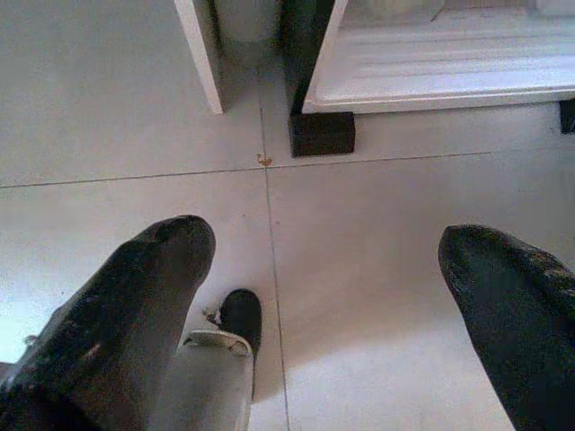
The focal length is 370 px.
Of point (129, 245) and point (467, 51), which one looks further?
point (467, 51)

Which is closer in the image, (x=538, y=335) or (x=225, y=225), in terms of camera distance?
(x=538, y=335)

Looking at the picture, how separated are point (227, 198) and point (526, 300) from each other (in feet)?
1.97

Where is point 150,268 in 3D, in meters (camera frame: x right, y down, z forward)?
(-0.026, 0.011, 0.070)

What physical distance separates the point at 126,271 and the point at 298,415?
0.64 m

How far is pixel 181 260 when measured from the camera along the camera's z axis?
8.7cm

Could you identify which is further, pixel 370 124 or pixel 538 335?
pixel 370 124

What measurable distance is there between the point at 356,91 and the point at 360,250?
279 millimetres

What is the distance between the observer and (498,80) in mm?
661

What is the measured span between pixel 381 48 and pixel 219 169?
1.131ft

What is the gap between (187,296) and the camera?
93mm

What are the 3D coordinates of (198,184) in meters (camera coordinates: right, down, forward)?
(-0.158, -0.046, 0.646)

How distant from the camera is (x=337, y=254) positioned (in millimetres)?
657

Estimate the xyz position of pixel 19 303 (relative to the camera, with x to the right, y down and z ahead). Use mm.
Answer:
(-448, 154, 607)

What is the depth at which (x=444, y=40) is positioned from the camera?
621 millimetres

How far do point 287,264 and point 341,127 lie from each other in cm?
26.1

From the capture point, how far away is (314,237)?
65.9 cm

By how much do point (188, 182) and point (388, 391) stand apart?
502 millimetres

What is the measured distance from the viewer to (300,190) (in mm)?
663

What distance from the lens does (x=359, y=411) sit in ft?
2.03

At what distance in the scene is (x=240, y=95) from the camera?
0.66 m
